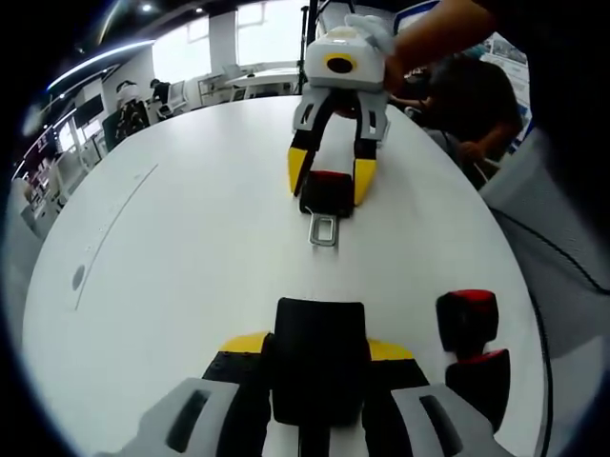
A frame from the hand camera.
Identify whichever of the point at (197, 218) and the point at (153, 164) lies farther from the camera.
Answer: It would be the point at (153, 164).
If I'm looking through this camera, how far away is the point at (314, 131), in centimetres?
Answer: Its depth is about 19 cm.
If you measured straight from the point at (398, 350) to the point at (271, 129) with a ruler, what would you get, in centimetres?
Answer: ~38 cm
